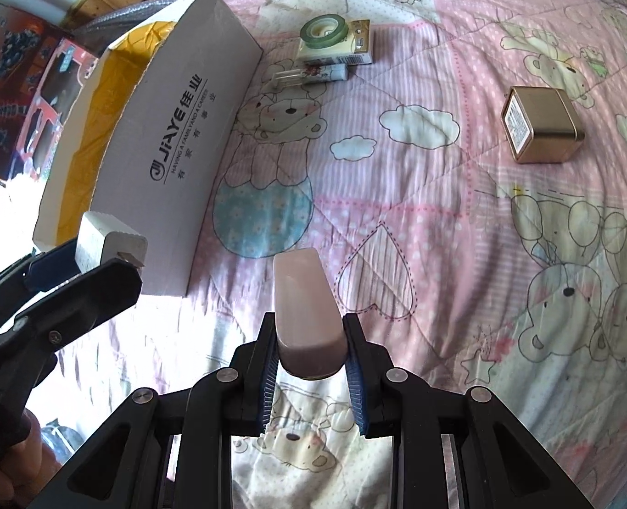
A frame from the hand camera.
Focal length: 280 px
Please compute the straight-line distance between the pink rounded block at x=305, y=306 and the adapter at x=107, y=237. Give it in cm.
8.3 centimeters.
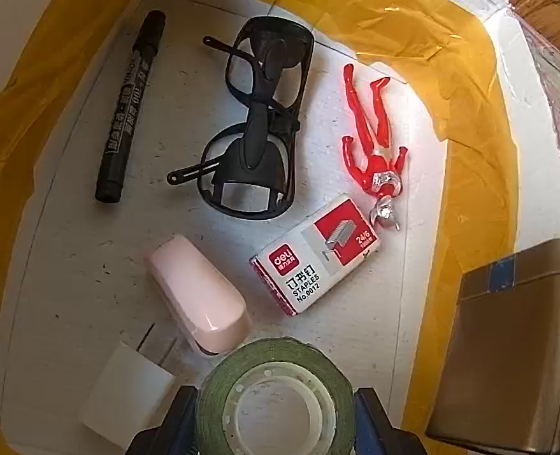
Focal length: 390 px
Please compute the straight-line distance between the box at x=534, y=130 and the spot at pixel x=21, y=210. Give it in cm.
24.8 centimeters.
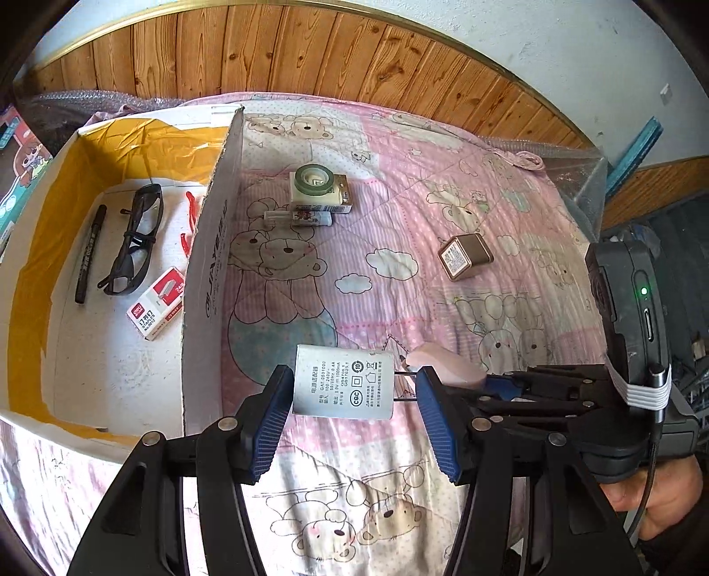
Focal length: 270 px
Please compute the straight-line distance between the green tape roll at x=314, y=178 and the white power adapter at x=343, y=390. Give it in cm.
27.9 centimeters.
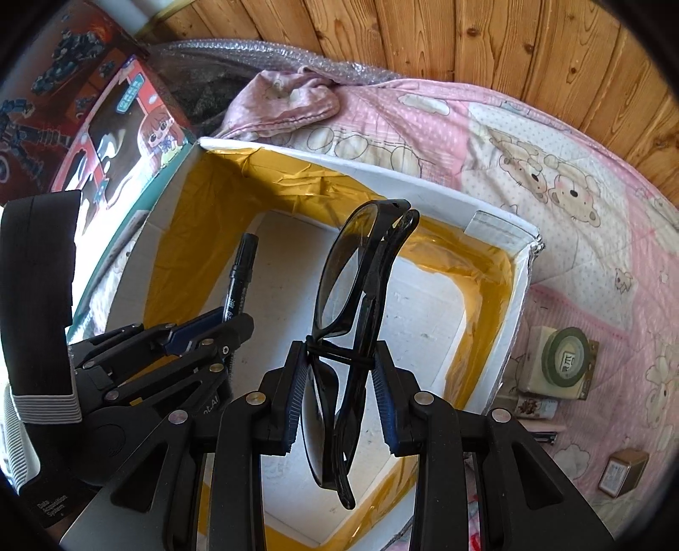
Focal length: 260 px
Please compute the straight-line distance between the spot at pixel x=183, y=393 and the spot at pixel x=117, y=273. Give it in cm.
31.4 centimeters.
